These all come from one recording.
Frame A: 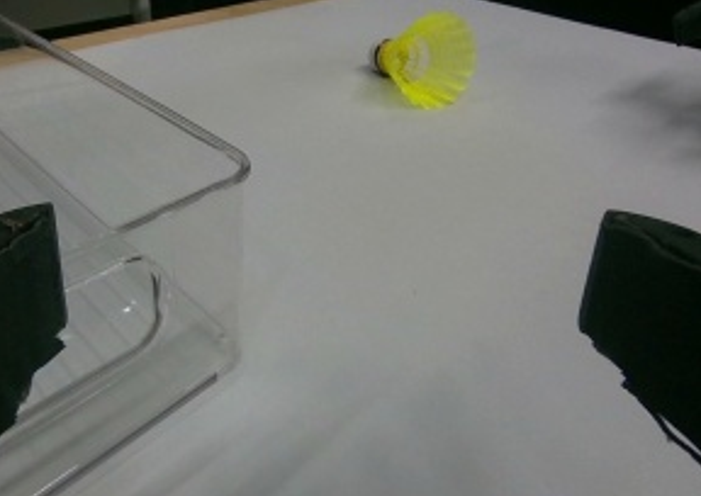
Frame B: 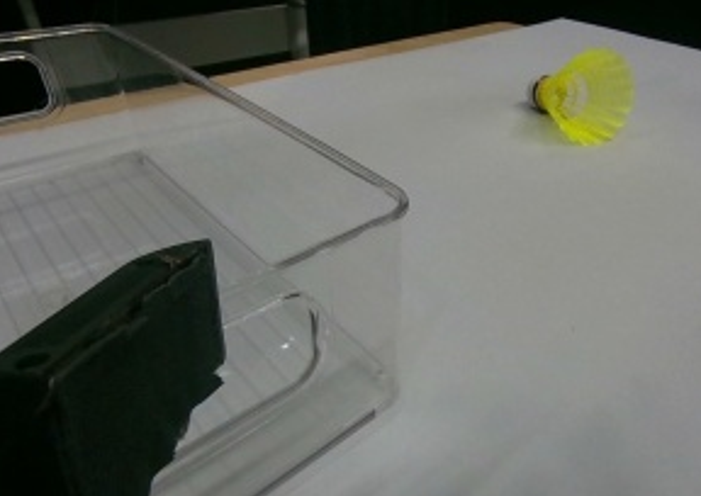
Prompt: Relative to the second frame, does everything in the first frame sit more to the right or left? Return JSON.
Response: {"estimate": "left"}

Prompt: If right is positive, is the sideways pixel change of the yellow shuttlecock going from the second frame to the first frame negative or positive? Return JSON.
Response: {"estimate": "negative"}

